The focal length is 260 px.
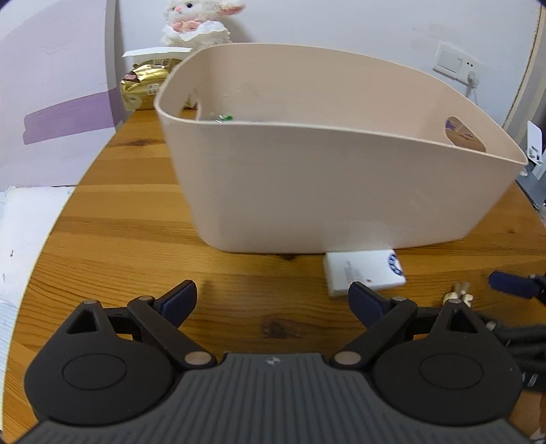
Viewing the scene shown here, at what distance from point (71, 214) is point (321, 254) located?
0.260 m

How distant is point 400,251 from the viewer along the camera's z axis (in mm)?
210

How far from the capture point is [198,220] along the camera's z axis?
168 millimetres

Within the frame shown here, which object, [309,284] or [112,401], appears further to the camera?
[309,284]

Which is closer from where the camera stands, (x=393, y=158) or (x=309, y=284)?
(x=393, y=158)

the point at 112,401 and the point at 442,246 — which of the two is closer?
the point at 112,401

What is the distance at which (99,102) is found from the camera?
0.438 metres

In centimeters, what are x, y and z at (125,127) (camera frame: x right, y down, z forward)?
(-23.0, -14.8, 32.7)

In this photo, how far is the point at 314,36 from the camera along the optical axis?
46.1cm

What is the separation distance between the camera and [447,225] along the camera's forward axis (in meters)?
0.174

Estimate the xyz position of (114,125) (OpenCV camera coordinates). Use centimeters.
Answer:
(-37.8, -23.1, 48.8)

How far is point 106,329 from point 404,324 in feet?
0.337

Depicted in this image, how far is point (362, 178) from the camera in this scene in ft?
0.413

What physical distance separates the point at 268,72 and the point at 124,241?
0.234 meters

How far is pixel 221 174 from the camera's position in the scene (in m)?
0.123

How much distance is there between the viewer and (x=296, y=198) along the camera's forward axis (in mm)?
138

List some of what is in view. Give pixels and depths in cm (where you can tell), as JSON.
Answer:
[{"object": "flat white box", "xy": [363, 273], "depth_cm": 18.0}, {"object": "plush lamb", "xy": [194, 24], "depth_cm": 34.1}, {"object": "beige plastic basket", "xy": [341, 191], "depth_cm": 13.3}, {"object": "wooden table", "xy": [129, 239], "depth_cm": 20.1}, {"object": "green-and-silver wrapper", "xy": [224, 119]}, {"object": "gold snack bag", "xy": [143, 85], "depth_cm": 33.3}]

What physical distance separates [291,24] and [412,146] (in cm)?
52.2
